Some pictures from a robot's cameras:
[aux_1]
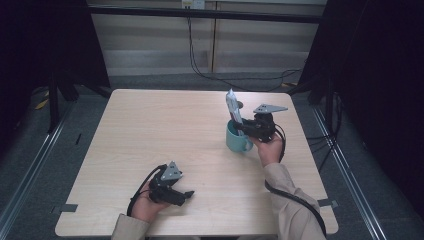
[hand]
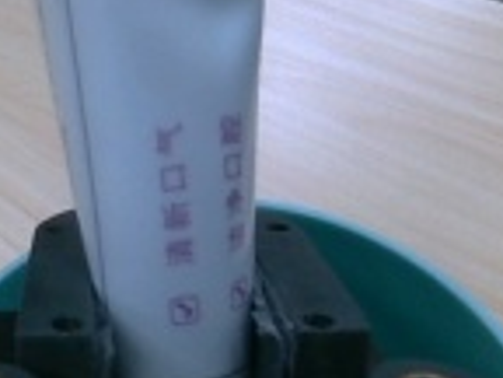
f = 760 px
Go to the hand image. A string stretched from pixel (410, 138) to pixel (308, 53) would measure 68 millimeters.
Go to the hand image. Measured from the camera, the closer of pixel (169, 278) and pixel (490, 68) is pixel (169, 278).
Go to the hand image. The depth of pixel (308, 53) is 345 millimeters.
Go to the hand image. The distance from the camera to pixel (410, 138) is 302 millimeters.
